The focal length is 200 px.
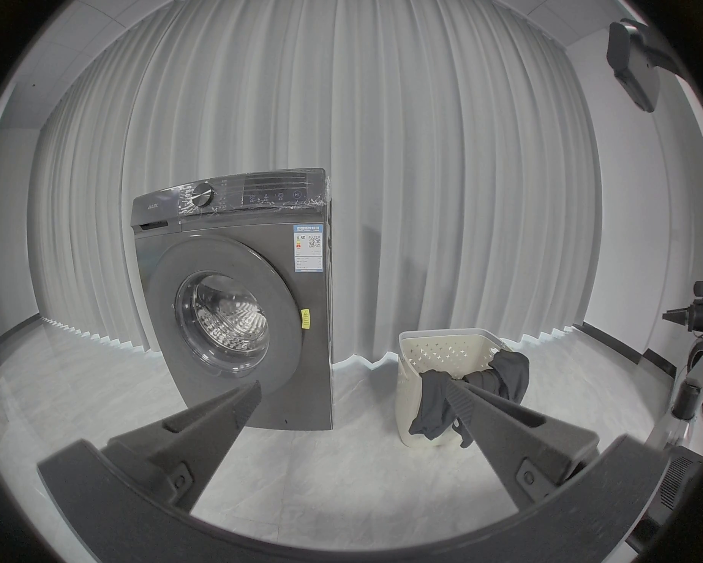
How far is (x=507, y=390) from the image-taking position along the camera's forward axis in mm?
423

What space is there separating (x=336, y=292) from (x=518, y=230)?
106.1cm

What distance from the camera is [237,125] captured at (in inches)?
29.12

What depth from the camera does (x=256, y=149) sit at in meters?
0.768

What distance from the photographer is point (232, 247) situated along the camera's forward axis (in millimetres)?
401

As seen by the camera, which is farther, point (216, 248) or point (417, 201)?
point (417, 201)

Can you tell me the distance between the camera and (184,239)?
0.410 m

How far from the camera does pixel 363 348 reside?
1062 mm

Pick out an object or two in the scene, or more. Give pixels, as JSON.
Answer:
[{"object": "washing machine", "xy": [239, 298]}]

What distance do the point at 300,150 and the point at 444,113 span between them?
0.728 metres

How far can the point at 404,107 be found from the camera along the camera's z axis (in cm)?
74.6

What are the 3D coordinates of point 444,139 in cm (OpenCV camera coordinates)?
(44.6, -68.5, 77.7)

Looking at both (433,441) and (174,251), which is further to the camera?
(433,441)

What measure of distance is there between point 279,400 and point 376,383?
0.503 metres

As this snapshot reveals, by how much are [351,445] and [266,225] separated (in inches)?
29.46

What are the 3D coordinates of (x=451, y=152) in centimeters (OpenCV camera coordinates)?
(48.8, -63.5, 80.6)

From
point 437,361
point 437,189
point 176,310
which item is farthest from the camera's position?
point 437,189

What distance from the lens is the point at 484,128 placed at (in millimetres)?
760
